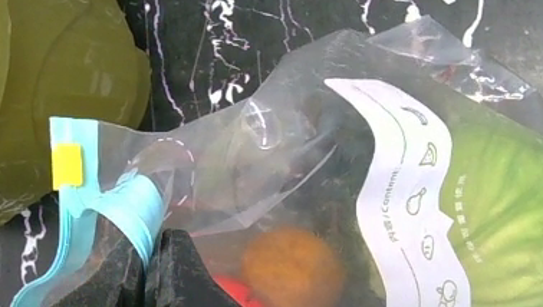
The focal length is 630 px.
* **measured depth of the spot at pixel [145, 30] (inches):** 17
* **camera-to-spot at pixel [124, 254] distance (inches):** 5
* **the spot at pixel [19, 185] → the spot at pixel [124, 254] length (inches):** 11
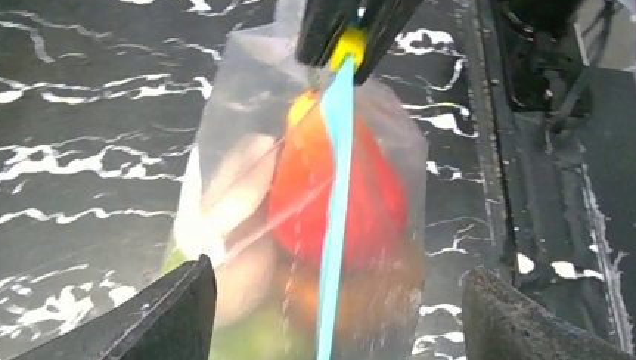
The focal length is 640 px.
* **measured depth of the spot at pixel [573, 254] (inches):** 17
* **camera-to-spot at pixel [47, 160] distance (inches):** 17
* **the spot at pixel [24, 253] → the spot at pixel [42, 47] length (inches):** 6
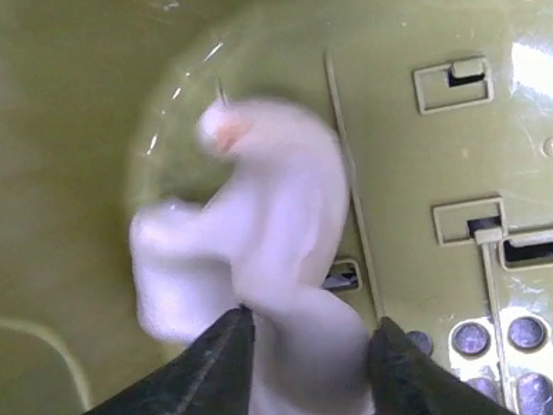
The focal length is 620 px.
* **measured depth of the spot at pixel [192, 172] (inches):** 7
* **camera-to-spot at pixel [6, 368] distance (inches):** 5
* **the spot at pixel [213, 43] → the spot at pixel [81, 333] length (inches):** 3
